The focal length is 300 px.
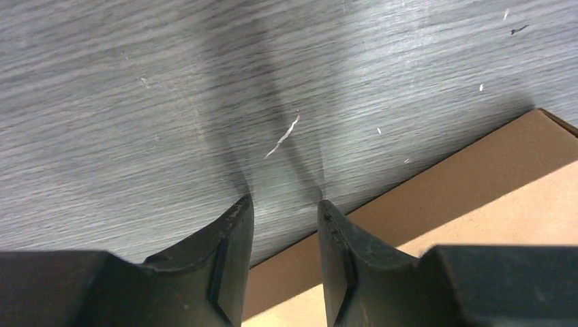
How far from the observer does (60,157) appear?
0.401 feet

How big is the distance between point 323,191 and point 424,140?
5.3 cm

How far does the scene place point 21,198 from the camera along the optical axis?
0.135m

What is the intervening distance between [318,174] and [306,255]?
54 millimetres

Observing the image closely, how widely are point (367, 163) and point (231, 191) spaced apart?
0.219 feet

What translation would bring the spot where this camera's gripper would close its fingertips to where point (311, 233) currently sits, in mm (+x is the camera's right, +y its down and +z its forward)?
(16, 22, 23)

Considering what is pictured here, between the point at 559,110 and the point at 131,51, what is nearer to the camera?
the point at 131,51

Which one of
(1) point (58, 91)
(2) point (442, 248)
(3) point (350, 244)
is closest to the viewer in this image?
(2) point (442, 248)

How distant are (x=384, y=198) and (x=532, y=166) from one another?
6.3 centimetres

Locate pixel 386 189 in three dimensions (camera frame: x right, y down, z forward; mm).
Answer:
(51, 13, 153)

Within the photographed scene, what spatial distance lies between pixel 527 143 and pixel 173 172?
155 mm

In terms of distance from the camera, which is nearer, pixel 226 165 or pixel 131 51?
pixel 131 51

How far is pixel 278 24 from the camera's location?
0.095 m

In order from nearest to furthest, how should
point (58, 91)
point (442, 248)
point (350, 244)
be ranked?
1. point (442, 248)
2. point (350, 244)
3. point (58, 91)

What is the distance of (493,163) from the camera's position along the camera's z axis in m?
0.130

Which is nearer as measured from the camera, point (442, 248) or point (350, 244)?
point (442, 248)

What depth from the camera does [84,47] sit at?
0.095m

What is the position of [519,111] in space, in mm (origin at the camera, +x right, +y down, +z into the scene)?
(100, -24, 127)

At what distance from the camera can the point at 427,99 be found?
0.119 m

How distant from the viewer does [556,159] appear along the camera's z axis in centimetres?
11.8

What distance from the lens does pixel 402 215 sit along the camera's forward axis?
142 millimetres

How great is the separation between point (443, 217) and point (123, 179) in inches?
5.77

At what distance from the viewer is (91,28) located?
0.091 metres

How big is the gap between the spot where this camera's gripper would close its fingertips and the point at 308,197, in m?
0.013

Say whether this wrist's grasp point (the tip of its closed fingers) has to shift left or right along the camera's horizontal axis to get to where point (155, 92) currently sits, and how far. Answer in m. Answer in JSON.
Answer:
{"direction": "left", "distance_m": 0.046}

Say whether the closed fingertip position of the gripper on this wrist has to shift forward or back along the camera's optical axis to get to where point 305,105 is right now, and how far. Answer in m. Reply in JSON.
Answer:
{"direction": "back", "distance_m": 0.033}

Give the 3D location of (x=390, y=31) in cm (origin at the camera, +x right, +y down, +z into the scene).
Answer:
(3.5, -4.6, 10.0)
